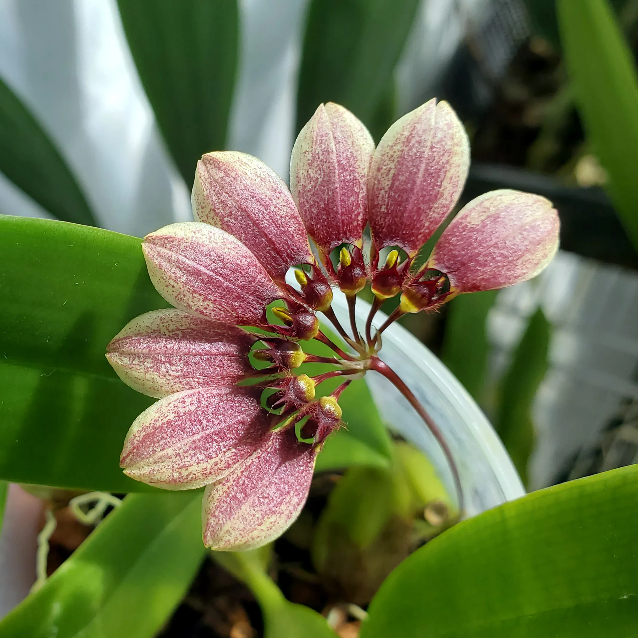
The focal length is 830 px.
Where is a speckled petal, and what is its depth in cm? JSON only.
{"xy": [416, 176], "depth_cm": 10.9}
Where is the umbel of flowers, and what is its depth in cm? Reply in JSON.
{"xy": [253, 278], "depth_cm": 10.8}
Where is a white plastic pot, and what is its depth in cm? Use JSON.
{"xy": [446, 413], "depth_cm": 15.0}
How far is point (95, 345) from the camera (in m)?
0.121
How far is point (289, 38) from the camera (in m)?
0.217
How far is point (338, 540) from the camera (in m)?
0.161
